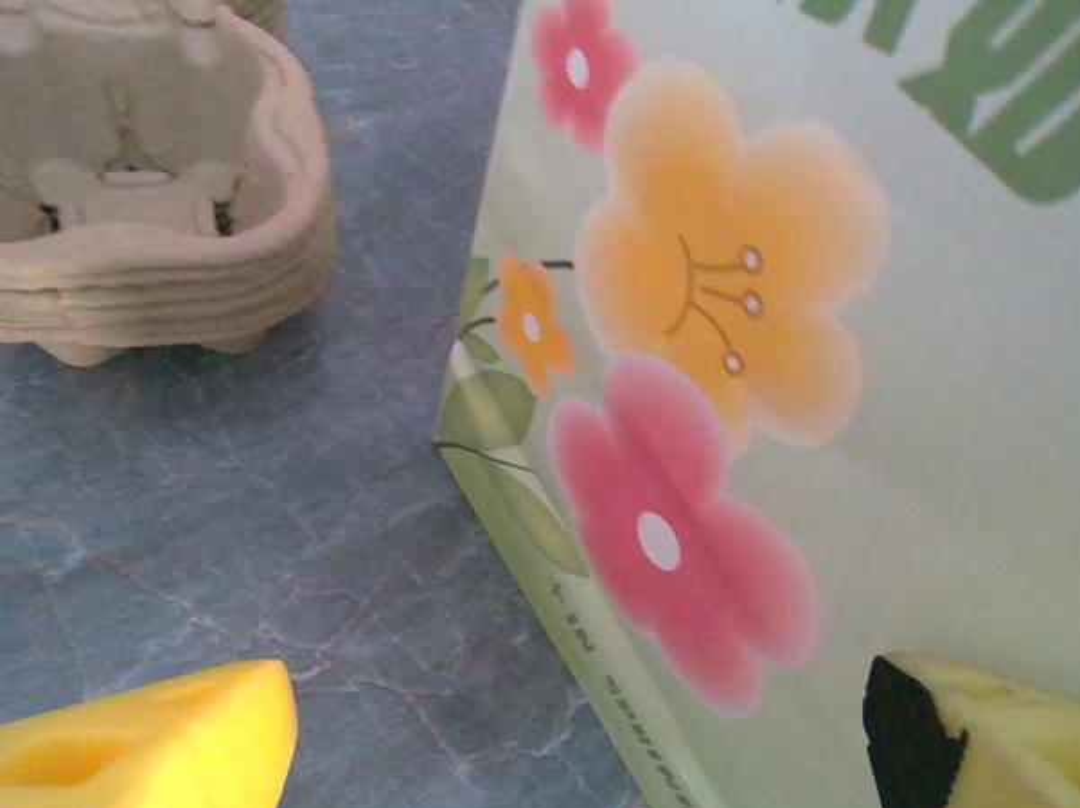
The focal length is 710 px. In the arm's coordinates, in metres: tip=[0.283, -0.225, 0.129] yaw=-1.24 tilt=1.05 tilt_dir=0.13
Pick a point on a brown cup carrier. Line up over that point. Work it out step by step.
Brown cup carrier: at (169, 202)
Spot straight below the gripper: (439, 786)
Error right in the image: about -0.105 m
Error up in the image: about 0.158 m
Image right, in the arm's axes = (cos(yaw), sin(yaw)) = (cos(-1.24), sin(-1.24)) = (0.325, -0.946)
Image up, in the arm's axes = (-sin(yaw), cos(yaw)) = (0.946, 0.325)
Move = error right * image right + error up * image up = -0.105 * (0.325, -0.946) + 0.158 * (0.946, 0.325) = (0.115, 0.151) m
Goal = tip + move = (0.283, -0.225) + (0.115, 0.151) = (0.398, -0.074) m
Length of the move = sqrt(0.115^2 + 0.151^2) = 0.190 m
Already lined up (within 0.02 m)? 0.190 >= 0.02, so no
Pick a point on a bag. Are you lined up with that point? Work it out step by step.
Bag: at (796, 412)
Spot straight below the gripper: (439, 786)
Error right in the image: about 0.024 m
Error up in the image: about 0.034 m
Image right, in the arm's axes = (cos(yaw), sin(yaw)) = (cos(-1.24), sin(-1.24)) = (0.325, -0.946)
Image up, in the arm's axes = (-sin(yaw), cos(yaw)) = (0.946, 0.325)
Move = error right * image right + error up * image up = 0.024 * (0.325, -0.946) + 0.034 * (0.946, 0.325) = (0.040, -0.012) m
Goal = tip + move = (0.283, -0.225) + (0.040, -0.012) = (0.323, -0.237) m
Length of the move = sqrt(0.040^2 + (-0.012)^2) = 0.042 m
Lined up (within 0.02 m)? 0.042 >= 0.02, so no
